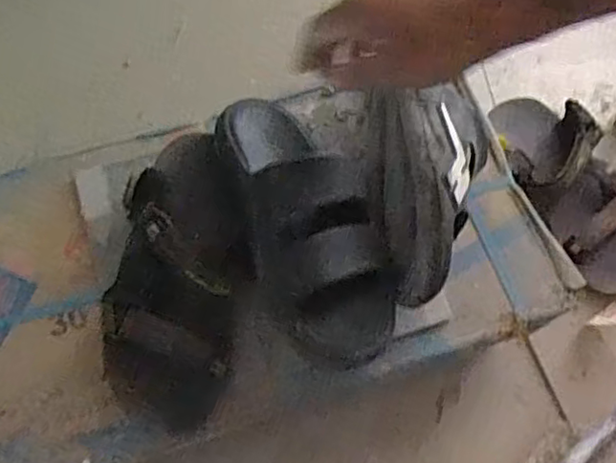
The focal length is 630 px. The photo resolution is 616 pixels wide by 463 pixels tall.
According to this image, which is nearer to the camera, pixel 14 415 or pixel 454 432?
pixel 14 415

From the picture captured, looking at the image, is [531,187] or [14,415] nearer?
[14,415]

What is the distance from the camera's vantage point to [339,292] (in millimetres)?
495

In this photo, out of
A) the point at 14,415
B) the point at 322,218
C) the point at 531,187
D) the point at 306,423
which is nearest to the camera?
the point at 322,218

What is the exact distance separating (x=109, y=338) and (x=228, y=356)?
0.097 metres

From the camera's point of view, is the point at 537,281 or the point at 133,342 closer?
the point at 133,342

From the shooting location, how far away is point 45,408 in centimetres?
55.6

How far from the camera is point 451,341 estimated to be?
586 mm

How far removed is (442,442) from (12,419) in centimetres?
44.1

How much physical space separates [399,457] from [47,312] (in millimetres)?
397

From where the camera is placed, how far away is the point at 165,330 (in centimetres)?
51.8

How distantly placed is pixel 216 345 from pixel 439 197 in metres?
0.218

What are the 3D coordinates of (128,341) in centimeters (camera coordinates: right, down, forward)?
(-14.6, 9.0, 51.5)

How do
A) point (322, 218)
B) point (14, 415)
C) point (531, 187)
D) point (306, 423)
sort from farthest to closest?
point (531, 187) > point (306, 423) > point (14, 415) > point (322, 218)

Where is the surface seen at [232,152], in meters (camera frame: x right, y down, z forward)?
(-0.067, -0.070, 0.562)

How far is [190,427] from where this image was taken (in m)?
0.541

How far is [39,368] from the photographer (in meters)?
0.569

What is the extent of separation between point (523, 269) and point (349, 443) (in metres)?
0.268

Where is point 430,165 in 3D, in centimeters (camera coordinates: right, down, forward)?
(9.8, -5.3, 50.3)

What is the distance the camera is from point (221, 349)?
0.519m

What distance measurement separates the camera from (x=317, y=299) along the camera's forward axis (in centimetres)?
48.8

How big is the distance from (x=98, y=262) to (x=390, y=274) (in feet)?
0.917

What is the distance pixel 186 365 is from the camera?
52.0cm
